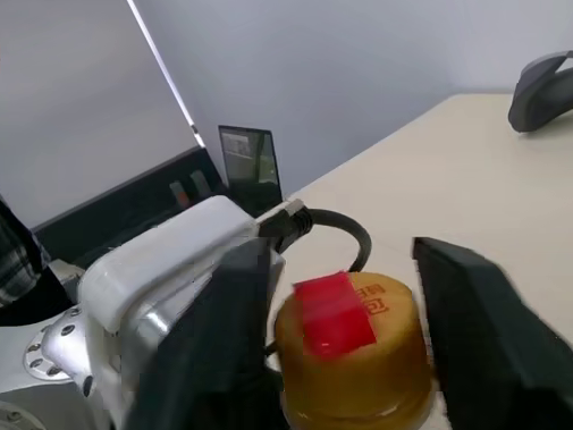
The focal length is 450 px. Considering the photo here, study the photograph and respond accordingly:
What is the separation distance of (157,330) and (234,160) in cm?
93.8

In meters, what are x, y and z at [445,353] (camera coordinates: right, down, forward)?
(0.028, 0.024, 0.078)

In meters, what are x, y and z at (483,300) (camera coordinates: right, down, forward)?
(0.030, 0.013, 0.068)

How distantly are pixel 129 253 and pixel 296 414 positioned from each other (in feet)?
0.173

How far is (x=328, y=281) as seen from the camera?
97mm

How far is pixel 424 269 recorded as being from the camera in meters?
0.091

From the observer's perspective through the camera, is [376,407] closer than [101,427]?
Yes

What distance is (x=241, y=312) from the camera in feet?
0.222

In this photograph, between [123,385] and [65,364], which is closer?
[123,385]

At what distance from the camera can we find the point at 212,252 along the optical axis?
0.112 metres

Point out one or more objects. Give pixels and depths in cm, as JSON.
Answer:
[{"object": "yellow cap", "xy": [348, 362], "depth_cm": 7.9}]

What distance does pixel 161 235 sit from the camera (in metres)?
0.112

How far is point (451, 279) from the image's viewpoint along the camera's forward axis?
0.077 meters

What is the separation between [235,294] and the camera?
7.1 cm

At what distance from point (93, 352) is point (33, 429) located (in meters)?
0.103

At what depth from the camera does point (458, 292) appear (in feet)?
0.243

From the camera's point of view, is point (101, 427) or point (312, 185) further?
point (312, 185)

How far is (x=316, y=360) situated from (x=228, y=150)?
3.187ft
